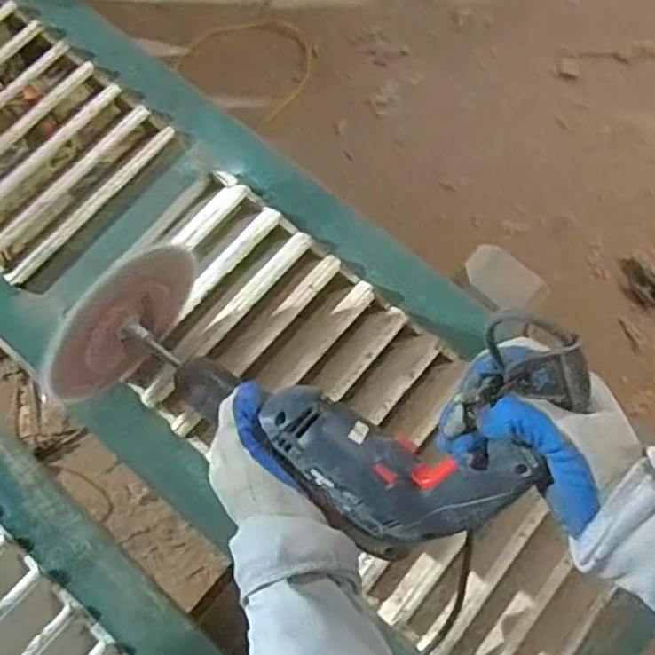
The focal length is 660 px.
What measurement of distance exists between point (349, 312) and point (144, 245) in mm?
209

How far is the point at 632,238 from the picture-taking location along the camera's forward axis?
143.6 cm

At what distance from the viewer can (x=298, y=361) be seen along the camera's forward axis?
24.63 inches

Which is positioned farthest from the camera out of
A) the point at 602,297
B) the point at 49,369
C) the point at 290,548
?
the point at 602,297

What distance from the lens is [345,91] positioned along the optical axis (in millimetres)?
1532

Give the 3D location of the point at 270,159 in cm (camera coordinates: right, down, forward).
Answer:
(-5.9, -17.4, 68.5)

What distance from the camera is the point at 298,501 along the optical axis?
18.40 inches

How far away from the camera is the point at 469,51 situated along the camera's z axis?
1.58 m

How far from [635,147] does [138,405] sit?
1346 mm

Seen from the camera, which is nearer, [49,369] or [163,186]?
[49,369]

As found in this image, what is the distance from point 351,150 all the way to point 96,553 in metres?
1.12

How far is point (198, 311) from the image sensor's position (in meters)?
0.66

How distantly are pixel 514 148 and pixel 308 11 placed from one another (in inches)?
24.00

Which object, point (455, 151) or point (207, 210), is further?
point (455, 151)

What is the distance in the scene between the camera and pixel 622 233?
1439 millimetres

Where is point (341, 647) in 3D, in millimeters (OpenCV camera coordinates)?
(8, 181, 375)

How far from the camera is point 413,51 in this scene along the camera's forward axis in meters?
1.57

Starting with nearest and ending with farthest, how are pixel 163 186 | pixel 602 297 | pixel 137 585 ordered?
pixel 137 585 < pixel 163 186 < pixel 602 297

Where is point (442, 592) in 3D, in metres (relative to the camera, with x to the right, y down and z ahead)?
(0.099, 0.228, 0.573)

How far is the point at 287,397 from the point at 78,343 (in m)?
0.17

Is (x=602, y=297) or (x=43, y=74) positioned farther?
(x=602, y=297)

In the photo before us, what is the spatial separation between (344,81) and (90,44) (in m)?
0.91

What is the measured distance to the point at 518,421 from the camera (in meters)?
0.37
